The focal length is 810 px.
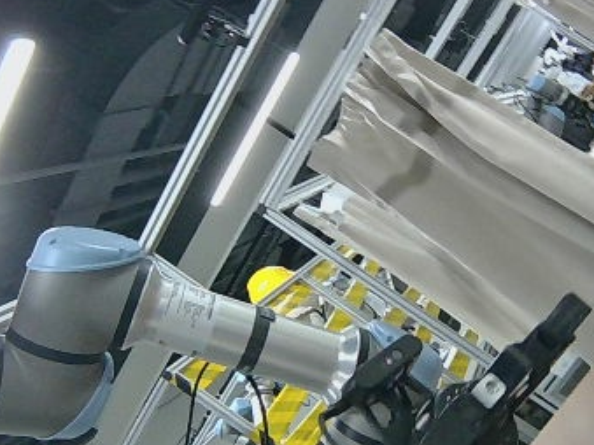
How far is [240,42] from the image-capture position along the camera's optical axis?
1.612m

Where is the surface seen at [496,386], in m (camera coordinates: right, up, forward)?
(0.156, -0.129, 0.620)

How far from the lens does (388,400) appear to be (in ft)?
2.426

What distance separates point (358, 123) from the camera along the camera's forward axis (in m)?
2.215

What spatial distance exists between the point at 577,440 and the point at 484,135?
92.9 centimetres

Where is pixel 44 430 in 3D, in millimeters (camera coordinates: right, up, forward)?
(-298, -247, 993)

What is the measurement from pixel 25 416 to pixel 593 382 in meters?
0.984

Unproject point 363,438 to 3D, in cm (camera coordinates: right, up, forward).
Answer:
(6.5, -21.3, 78.8)

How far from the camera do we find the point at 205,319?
40.24 inches

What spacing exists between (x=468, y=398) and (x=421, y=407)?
10.0 cm

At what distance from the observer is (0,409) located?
947 millimetres

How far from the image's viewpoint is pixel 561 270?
205.1 cm

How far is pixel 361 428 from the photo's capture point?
78.8 cm

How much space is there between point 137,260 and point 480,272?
4.383 feet

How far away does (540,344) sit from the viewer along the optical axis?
0.621 metres

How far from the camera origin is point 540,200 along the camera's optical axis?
201.4 centimetres
